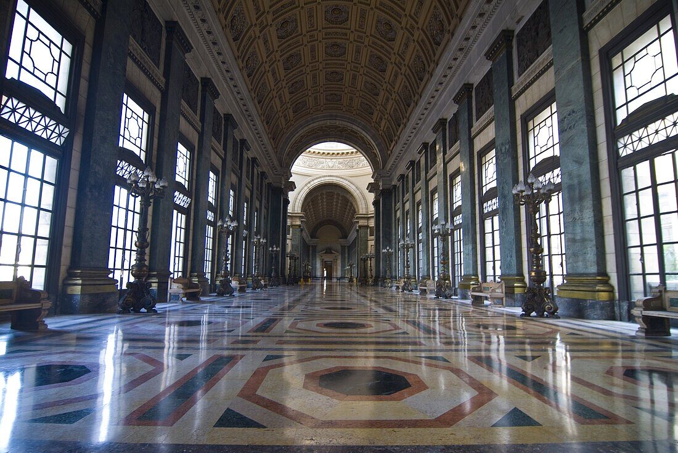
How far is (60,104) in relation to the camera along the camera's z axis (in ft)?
22.0

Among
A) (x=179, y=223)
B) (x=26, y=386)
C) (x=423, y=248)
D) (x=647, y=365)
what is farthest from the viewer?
(x=423, y=248)

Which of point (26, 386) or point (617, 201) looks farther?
point (617, 201)

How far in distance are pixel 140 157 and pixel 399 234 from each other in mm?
20564

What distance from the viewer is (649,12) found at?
6.20 metres

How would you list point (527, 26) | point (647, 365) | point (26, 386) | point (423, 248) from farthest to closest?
point (423, 248)
point (527, 26)
point (647, 365)
point (26, 386)

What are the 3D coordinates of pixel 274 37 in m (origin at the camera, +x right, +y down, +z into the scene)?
(-3.24, -9.49, 18.25)

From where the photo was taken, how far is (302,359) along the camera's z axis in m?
3.43

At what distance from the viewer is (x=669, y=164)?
5871 mm

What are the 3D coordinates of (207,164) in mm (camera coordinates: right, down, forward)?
(-5026, -2389, 13875)

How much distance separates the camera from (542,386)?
2.63m

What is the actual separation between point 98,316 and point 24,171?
274cm

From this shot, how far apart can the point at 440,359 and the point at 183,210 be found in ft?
36.6

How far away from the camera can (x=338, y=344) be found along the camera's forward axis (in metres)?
4.14

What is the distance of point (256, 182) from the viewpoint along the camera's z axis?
79.8ft

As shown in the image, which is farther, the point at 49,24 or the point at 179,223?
the point at 179,223

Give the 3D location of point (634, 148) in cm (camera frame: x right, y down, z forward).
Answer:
(528, -139, 649)

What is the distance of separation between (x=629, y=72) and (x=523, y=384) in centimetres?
702

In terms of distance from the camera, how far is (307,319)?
675 centimetres

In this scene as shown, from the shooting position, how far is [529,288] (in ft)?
25.1

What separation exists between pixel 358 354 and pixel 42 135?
648 centimetres

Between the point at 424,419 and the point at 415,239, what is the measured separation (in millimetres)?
20770

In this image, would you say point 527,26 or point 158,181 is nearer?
point 158,181
